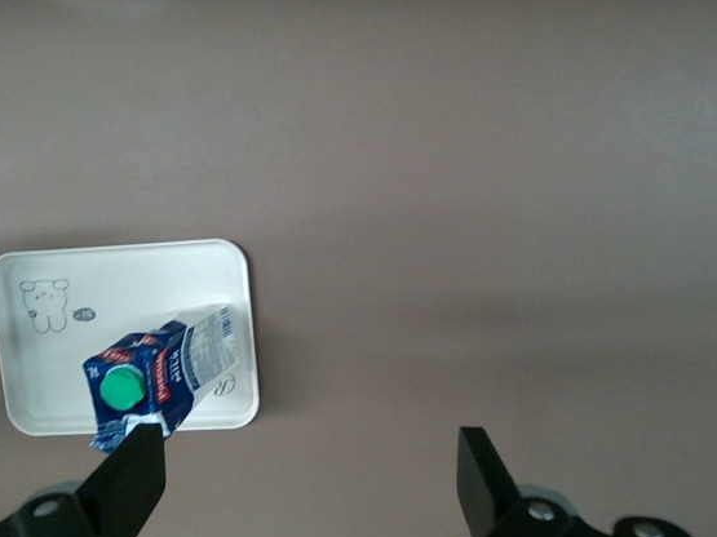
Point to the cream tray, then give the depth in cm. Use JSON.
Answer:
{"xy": [128, 282], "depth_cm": 57.5}

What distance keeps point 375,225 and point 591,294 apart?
249 millimetres

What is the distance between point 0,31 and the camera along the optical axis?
546 millimetres

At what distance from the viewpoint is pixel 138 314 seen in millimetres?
578

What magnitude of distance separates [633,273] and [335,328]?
1.094 feet

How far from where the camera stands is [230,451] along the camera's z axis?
594mm

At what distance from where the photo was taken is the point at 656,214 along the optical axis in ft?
1.768

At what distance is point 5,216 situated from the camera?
573 mm

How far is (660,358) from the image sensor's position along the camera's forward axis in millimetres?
557

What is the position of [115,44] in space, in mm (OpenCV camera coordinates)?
(-271, -250, 542)

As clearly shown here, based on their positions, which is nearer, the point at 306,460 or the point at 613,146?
the point at 613,146

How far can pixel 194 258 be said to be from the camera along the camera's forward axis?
567mm

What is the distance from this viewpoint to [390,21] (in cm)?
52.7

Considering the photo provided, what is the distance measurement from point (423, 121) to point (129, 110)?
32.8 cm

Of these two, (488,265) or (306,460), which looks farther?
(306,460)

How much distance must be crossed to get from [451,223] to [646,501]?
0.390 metres

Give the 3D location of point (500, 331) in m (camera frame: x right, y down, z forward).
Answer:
(0.158, 0.070, 0.562)
